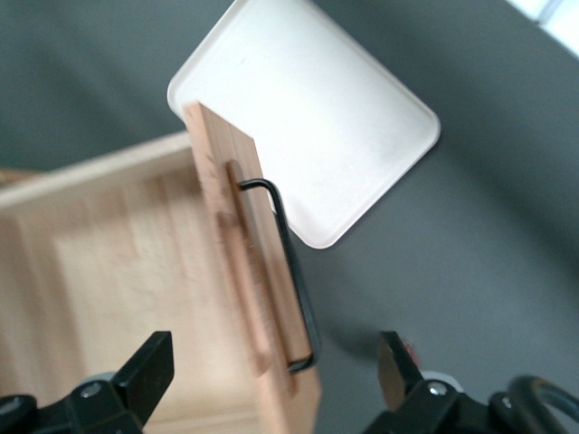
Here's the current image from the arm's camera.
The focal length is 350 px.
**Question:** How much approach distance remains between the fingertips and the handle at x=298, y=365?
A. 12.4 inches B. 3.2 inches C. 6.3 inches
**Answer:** B. 3.2 inches

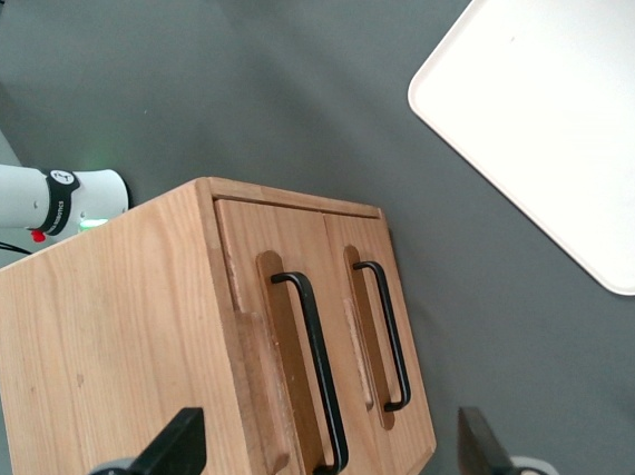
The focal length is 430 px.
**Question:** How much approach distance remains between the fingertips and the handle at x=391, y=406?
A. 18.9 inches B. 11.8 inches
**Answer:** B. 11.8 inches

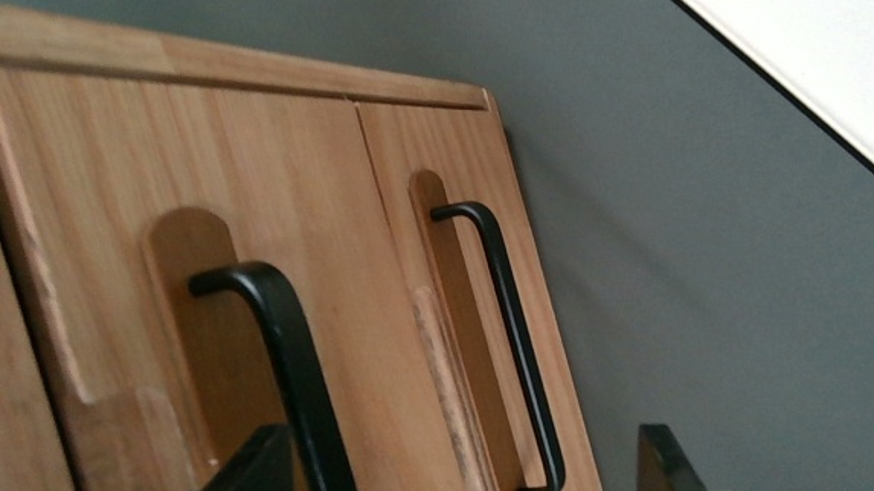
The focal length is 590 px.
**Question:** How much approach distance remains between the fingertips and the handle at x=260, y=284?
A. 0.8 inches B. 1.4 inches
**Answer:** A. 0.8 inches

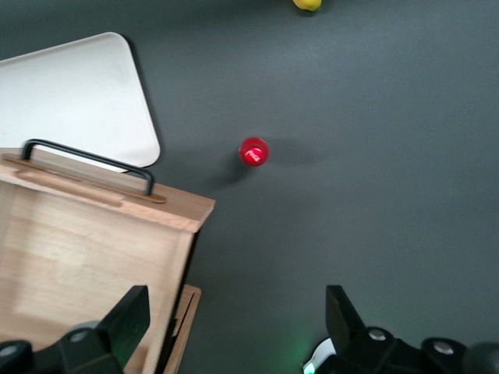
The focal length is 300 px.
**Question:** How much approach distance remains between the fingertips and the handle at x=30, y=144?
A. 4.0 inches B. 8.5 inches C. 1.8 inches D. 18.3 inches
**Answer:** B. 8.5 inches

